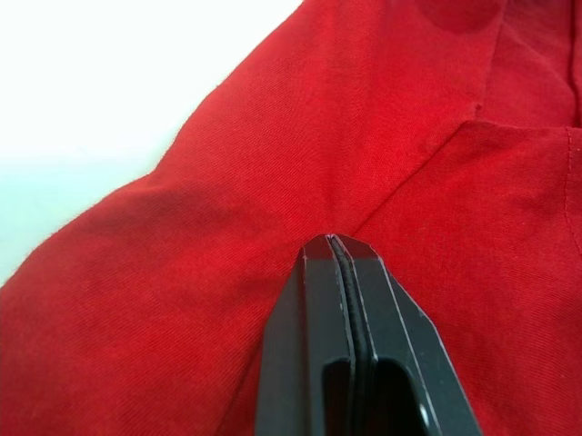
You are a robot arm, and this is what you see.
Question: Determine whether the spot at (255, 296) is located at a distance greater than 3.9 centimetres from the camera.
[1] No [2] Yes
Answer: [2] Yes

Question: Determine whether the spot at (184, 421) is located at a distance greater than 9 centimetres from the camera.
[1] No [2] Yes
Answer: [1] No

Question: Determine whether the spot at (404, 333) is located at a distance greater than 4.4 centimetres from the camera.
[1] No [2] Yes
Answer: [2] Yes

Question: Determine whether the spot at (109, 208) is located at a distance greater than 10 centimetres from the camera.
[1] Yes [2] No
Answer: [2] No

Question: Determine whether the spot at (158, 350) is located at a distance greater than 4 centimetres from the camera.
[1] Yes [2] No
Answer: [1] Yes

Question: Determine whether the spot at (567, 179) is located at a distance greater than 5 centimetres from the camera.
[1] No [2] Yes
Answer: [2] Yes

